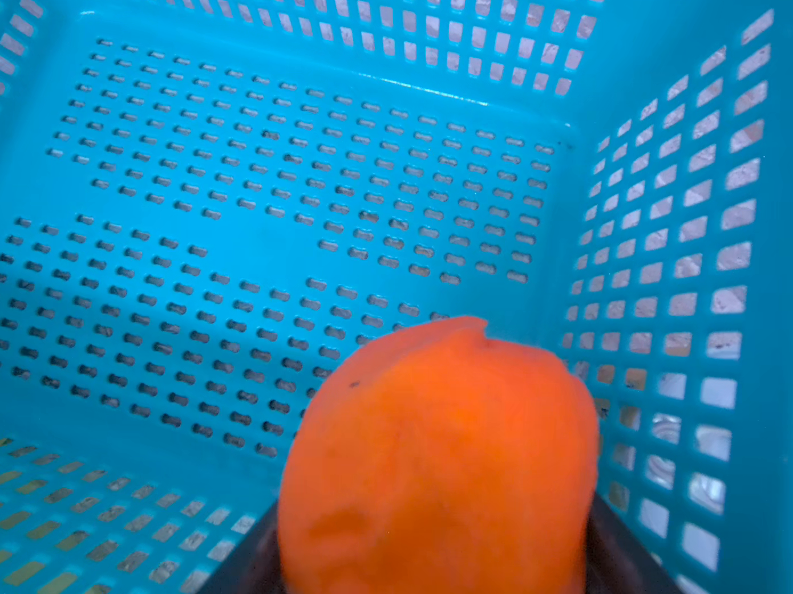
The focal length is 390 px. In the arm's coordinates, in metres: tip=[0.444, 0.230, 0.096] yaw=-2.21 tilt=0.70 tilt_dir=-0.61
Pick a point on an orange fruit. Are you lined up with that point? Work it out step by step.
Orange fruit: at (442, 467)
Where the gripper would land if lowered straight down: (430, 498)
Gap right in the image: about 0.003 m
Gap up in the image: about 0.012 m
Image right, in the arm's axes = (cos(yaw), sin(yaw)) = (cos(-2.21), sin(-2.21)) = (-0.597, -0.803)
Image up, in the arm's axes = (-sin(yaw), cos(yaw)) = (0.803, -0.597)
Move = gap right * image right + gap up * image up = 0.003 * (-0.597, -0.803) + 0.012 * (0.803, -0.597) = (0.008, -0.010) m
New position = tip + move = (0.444, 0.230) + (0.008, -0.010) = (0.452, 0.220) m
Length of the move = sqrt(0.008^2 + (-0.010)^2) = 0.013 m
Lined up (within 0.02 m)? 0.013 < 0.02, so yes
